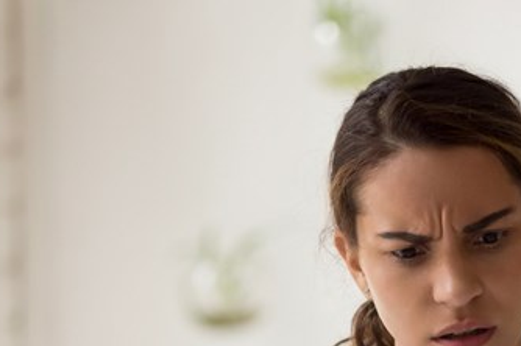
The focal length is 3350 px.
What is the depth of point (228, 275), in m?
4.741
